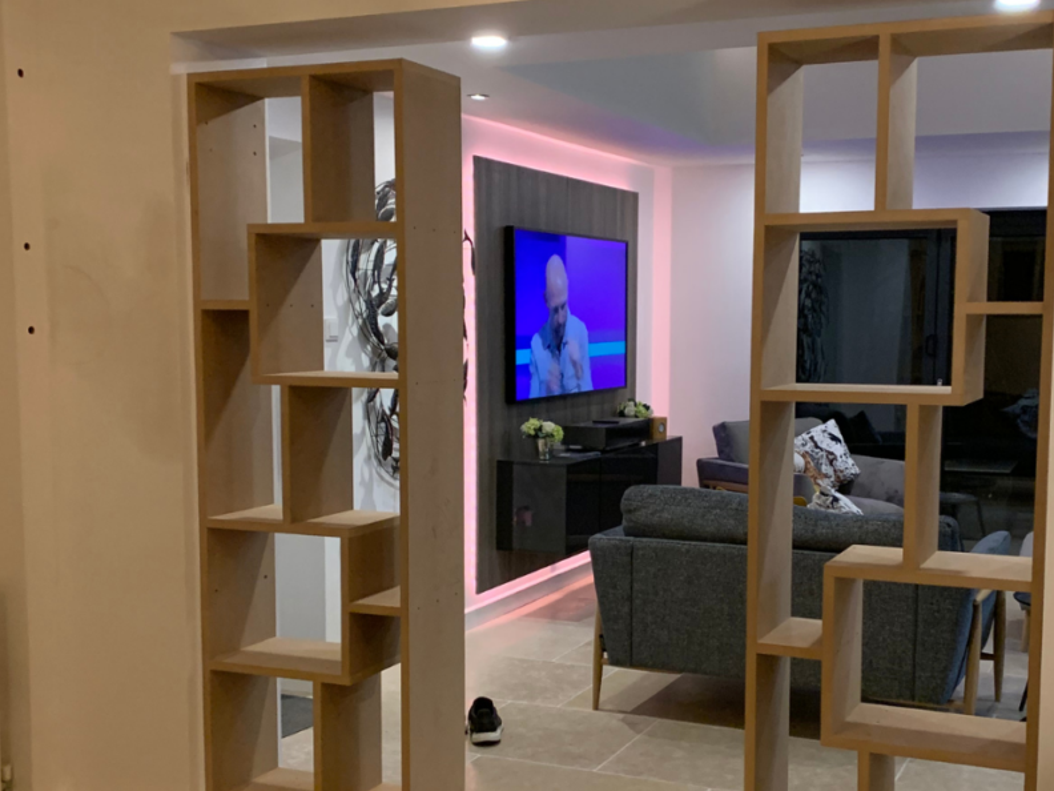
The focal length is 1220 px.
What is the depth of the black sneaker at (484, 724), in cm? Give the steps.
Opposite edges: (484, 696), (484, 746)
Physical size parallel to the image plane ≈ 16.9 cm
Apparent size = 746 − 696 = 50 px
Distance from the camera = focal length × physical size ÷ apparent size = 1220 × 16.9 ÷ 50 = 412.4 cm
